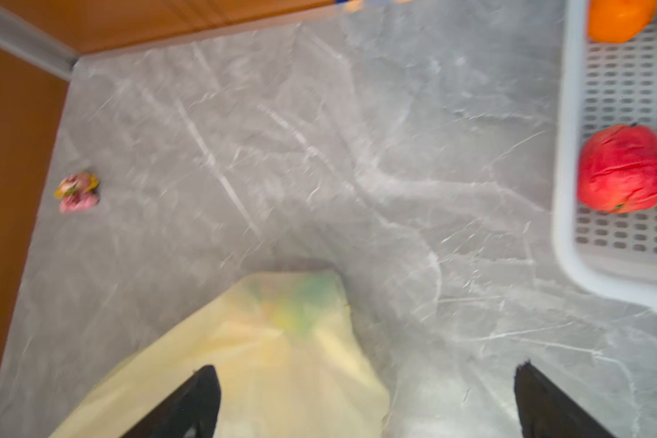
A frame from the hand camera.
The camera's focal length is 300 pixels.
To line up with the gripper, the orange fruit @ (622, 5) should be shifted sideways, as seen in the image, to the left.
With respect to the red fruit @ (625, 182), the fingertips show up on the left side of the frame.
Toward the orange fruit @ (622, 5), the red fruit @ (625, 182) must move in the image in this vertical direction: up.
